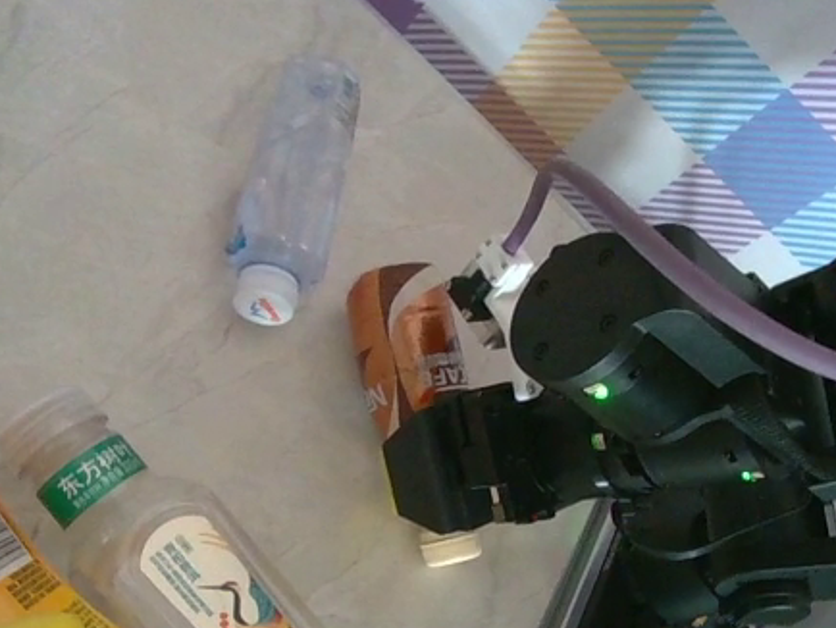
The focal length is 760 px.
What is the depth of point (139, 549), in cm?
28.7
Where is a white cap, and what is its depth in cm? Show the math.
Location: (268, 291)
Edge pixels: (235, 294), (297, 294)
Size in the image = 297 - 235 = 62 px
Physical size ≈ 3.1 cm
Distance = focal length · physical size / size in the image = 760 · 3.1 / 62 = 38.0 cm
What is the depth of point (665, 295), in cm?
22.6
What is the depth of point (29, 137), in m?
0.39
